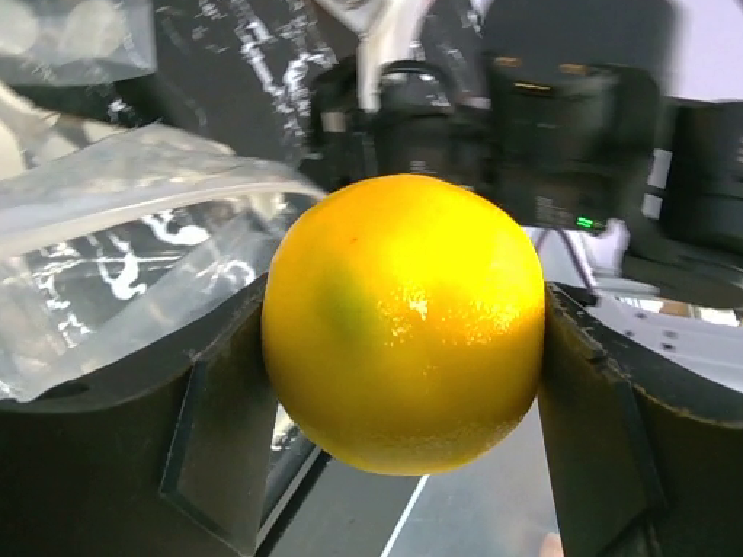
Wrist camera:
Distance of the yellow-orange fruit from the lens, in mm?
Approx. 103 millimetres.
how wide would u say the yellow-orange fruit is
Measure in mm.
Approx. 55 millimetres.
